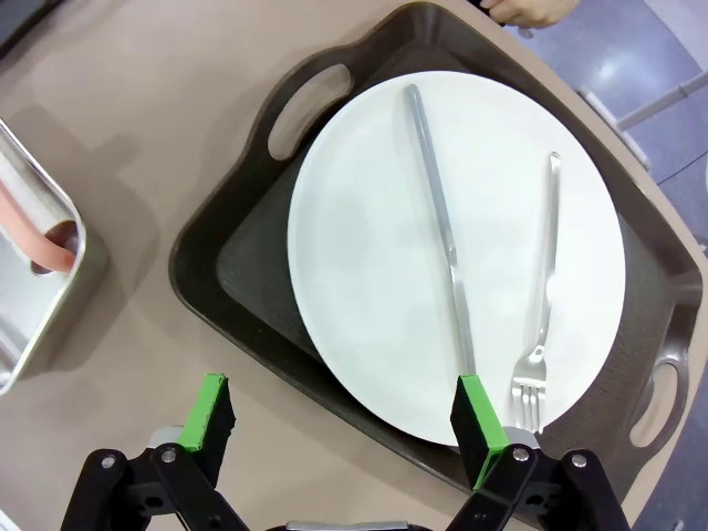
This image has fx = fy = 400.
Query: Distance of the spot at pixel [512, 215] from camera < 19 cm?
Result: nope
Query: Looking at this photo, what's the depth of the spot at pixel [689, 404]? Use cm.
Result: 30.3
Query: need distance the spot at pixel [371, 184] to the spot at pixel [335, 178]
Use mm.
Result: 22
